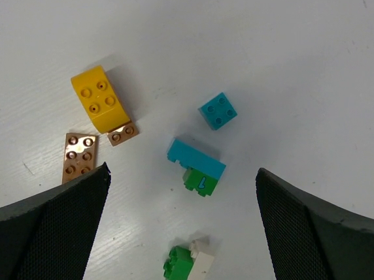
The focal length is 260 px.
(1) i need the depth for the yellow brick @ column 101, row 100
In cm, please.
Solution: ~24 centimeters
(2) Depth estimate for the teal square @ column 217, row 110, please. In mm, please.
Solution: ~287 millimeters
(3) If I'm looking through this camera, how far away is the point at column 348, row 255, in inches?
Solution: ~2 inches
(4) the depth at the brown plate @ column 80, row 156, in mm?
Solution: ~280 millimeters
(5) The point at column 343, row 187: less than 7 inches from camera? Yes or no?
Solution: no
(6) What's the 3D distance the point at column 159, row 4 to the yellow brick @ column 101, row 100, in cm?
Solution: ~14 centimeters
